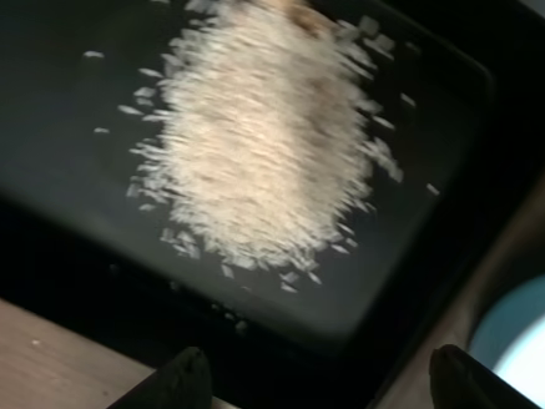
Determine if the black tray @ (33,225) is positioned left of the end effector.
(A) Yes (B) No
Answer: A
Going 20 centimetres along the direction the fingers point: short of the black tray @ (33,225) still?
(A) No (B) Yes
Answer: A
